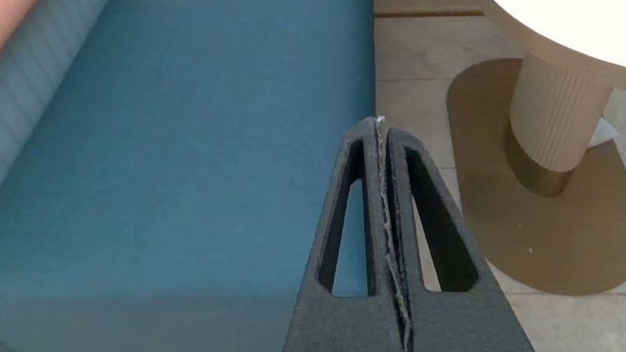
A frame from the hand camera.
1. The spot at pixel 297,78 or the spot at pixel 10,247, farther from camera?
spot at pixel 297,78
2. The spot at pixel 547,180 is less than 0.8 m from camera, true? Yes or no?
no
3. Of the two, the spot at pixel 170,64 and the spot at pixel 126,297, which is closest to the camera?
spot at pixel 126,297
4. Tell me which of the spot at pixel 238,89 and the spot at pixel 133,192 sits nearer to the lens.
spot at pixel 133,192
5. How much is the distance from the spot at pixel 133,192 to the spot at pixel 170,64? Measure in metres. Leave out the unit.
0.257
